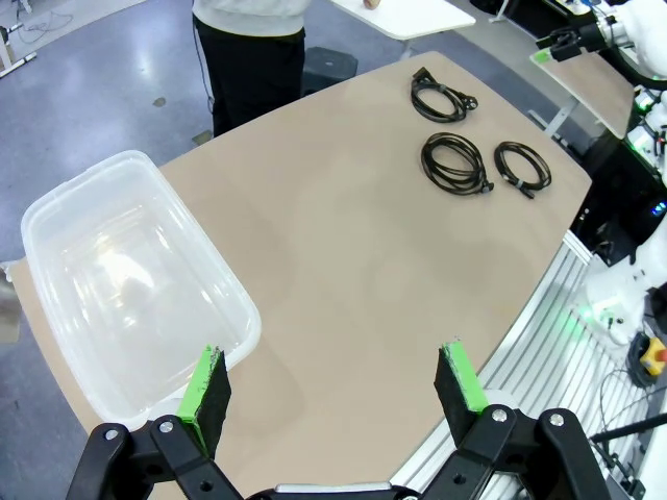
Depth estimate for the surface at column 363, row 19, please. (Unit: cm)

104.9 centimeters

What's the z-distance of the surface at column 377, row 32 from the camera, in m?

2.555 meters

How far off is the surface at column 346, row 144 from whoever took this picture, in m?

0.707 meters

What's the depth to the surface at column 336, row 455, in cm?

43.9 centimeters

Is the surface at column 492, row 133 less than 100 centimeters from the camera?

yes

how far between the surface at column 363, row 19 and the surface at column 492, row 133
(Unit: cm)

58.9 centimeters

